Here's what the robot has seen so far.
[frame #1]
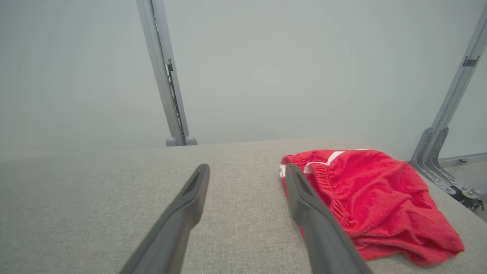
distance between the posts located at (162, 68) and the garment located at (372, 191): 25.2 inches
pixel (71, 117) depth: 25.4 inches
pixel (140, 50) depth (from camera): 22.0 inches
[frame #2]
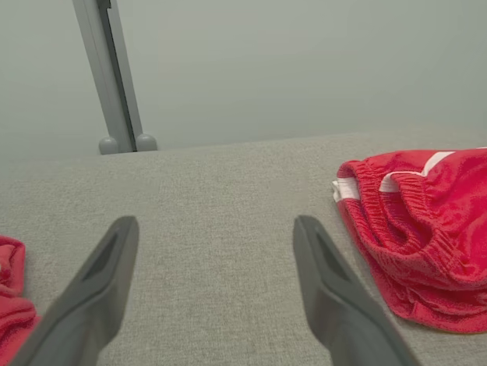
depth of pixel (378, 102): 30.0 inches
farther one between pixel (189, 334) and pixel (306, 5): Pixel (306, 5)
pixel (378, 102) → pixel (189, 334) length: 26.1 inches
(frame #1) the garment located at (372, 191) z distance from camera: 7.2 inches
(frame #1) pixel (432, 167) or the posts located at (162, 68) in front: The posts located at (162, 68)
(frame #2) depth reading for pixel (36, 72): 26.0 inches
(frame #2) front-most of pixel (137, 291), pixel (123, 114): Pixel (137, 291)
